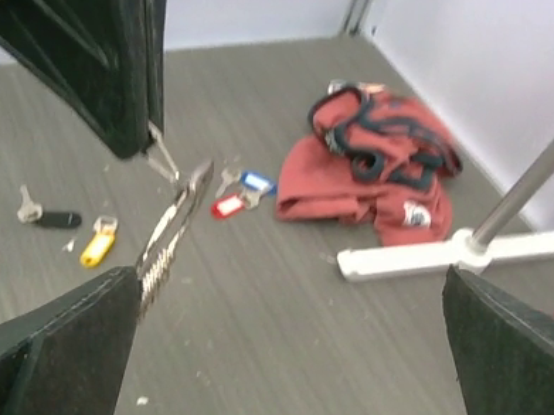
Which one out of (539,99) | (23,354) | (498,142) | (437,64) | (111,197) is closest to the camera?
(23,354)

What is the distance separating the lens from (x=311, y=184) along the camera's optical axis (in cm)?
70.1

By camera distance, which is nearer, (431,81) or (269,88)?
(269,88)

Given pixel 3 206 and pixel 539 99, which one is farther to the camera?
pixel 539 99

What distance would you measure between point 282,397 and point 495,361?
0.462 meters

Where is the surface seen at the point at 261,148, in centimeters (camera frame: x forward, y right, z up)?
(76.8, -2.1, 8.2)

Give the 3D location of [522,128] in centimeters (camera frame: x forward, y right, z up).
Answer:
(80.5, 36.1, 11.7)

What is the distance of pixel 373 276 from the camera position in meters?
0.658

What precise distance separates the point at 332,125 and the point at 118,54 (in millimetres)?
547

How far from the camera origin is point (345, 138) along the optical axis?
713mm

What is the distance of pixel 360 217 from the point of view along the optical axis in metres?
0.687

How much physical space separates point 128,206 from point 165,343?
7.07 inches

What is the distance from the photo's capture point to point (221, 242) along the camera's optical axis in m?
0.648

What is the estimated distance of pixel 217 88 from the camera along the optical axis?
0.828m

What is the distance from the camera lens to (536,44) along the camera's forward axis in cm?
75.6

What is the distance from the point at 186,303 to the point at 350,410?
0.200 m

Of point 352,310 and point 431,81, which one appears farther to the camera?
point 431,81

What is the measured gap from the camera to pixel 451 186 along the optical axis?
810 millimetres

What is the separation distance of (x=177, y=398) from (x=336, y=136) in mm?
369

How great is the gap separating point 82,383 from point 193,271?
1.658ft

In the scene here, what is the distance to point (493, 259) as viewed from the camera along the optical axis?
70.3 centimetres

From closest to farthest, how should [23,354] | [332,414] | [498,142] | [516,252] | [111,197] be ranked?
[23,354], [332,414], [111,197], [516,252], [498,142]

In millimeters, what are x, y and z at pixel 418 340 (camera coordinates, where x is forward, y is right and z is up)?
(621, 160, -150)
